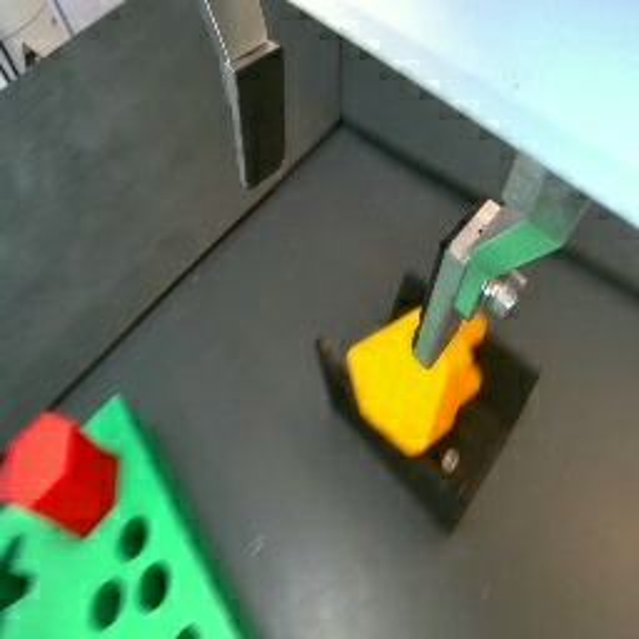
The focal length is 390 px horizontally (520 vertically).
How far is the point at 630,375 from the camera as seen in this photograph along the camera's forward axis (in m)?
0.300

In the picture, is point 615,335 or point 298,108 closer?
point 615,335

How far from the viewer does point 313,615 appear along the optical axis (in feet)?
0.888

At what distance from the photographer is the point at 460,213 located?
0.406 meters

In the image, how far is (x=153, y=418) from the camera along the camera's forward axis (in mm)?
369

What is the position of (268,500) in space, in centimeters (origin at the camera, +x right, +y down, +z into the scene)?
(-3.5, 10.7, 31.3)

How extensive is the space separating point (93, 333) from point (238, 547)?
234 millimetres

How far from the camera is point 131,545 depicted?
279 millimetres

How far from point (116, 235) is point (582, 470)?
447 mm

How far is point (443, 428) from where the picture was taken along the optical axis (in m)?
0.234

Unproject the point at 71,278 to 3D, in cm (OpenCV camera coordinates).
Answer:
(-24.5, -3.3, 39.5)

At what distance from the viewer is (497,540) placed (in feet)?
0.882

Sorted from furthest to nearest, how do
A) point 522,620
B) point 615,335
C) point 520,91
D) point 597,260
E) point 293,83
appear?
point 293,83 → point 597,260 → point 615,335 → point 522,620 → point 520,91

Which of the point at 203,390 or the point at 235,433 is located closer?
the point at 235,433

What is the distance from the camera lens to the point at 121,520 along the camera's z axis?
0.276m

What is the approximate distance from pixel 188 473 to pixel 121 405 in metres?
0.071

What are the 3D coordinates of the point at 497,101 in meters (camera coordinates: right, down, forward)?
(0.032, -0.029, 0.067)

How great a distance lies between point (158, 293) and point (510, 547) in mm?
372

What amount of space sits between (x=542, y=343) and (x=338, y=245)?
8.05 inches

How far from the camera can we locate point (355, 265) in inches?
15.83

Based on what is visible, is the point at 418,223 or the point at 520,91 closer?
the point at 520,91

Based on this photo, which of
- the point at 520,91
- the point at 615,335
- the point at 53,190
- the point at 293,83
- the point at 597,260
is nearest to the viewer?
the point at 520,91

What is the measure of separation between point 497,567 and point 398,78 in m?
0.387
